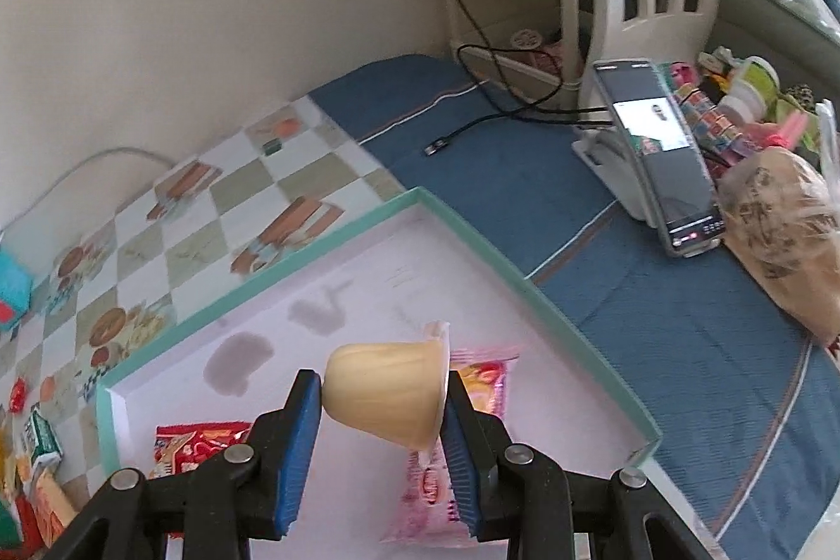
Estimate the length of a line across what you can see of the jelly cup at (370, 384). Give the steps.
Actual span ≈ 3.7 cm
Endpoints: (324, 379), (446, 393)
Span in pixels = √((446 − 324)² + (393 − 379)²) = 123 px
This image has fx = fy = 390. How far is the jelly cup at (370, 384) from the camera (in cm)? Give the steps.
Depth = focal length × actual span ÷ span in pixels = 390 × 3.7 ÷ 123 = 11.7 cm
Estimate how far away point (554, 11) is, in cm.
55.5
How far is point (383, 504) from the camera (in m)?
0.186
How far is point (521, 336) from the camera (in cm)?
22.6
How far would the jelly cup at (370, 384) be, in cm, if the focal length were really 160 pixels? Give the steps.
Depth = focal length × actual span ÷ span in pixels = 160 × 3.7 ÷ 123 = 4.8 cm
